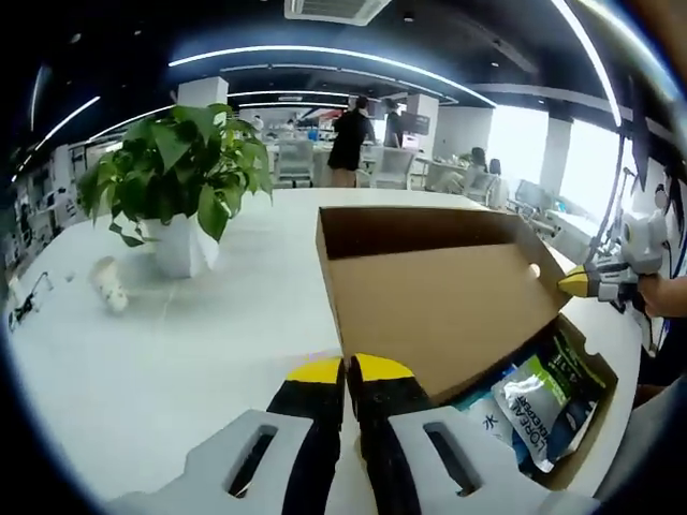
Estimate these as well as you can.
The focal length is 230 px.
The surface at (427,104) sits 510.0 centimeters from the camera.
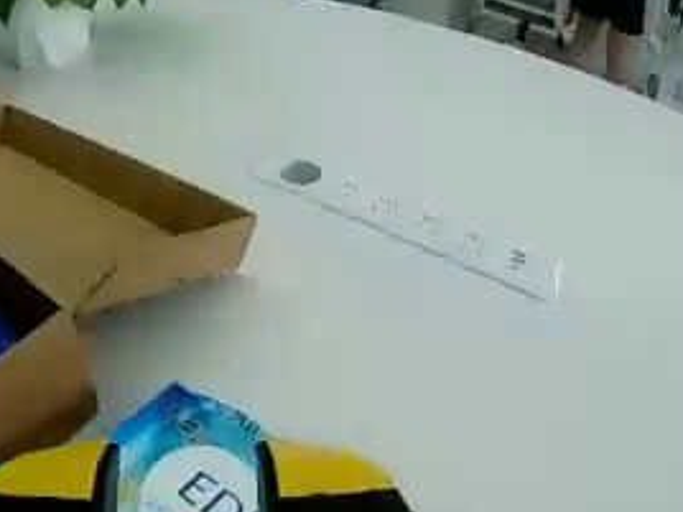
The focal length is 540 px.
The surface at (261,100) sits 60.7 centimeters from the camera.
